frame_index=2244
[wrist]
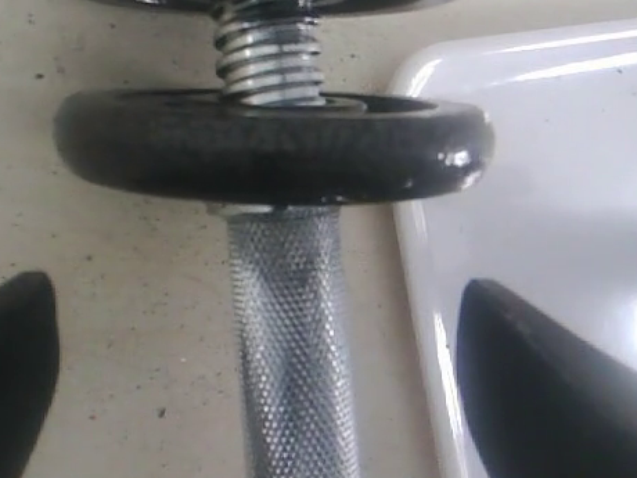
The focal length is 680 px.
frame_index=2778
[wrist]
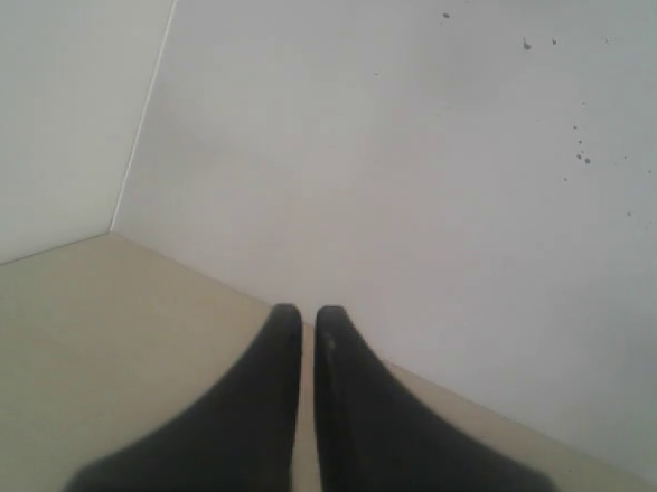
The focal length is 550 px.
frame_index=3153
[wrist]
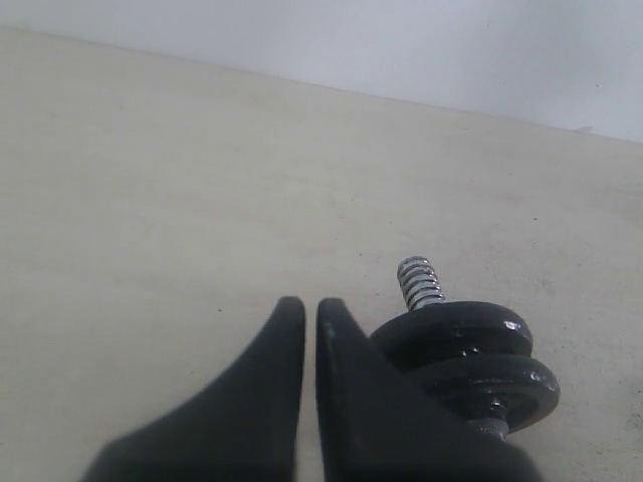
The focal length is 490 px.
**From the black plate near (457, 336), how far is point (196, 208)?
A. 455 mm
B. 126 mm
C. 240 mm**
C

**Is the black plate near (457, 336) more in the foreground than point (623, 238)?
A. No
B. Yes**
B

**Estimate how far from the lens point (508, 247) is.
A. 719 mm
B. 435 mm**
B

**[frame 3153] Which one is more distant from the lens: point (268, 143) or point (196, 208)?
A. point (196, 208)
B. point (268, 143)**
B

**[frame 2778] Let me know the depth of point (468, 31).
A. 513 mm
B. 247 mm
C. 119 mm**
A

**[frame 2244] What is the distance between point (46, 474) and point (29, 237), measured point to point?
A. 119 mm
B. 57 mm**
B

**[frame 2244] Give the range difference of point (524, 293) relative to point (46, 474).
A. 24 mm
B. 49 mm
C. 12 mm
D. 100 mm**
D

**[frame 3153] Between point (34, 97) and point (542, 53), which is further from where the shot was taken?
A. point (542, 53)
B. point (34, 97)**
A

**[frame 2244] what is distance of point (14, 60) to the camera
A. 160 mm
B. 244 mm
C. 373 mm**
A

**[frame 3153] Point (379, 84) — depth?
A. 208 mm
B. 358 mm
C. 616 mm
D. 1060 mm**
C

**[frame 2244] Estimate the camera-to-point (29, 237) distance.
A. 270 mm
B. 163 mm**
B

